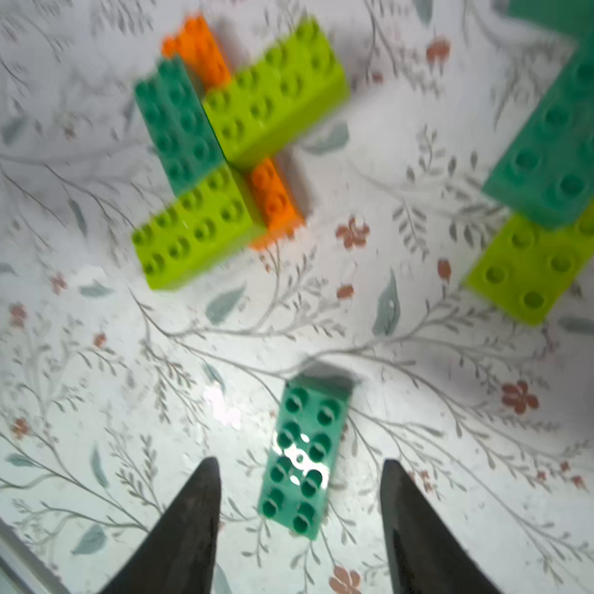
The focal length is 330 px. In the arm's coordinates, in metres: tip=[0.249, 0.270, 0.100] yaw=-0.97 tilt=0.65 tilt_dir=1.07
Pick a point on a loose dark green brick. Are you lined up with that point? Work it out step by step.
Loose dark green brick: at (304, 452)
Going straight down, the gripper lands at: (347, 421)
Error right in the image ≈ -0.021 m
Error up in the image ≈ -0.016 m
Image right, in the arm's axes = (cos(yaw), sin(yaw)) = (cos(-0.97), sin(-0.97)) = (0.565, -0.825)
Image up, in the arm's axes = (-sin(yaw), cos(yaw)) = (0.825, 0.565)
Move = error right · image right + error up · image up = -0.021 · (0.565, -0.825) + (-0.016) · (0.825, 0.565) = (-0.025, 0.008) m
Goal = tip + move = (0.249, 0.270) + (-0.025, 0.008) = (0.224, 0.278) m
Distance to move = √((-0.025)² + 0.008²) = 0.026 m
Lined up (within 0.02 m)? 0.026 ≥ 0.02, so no
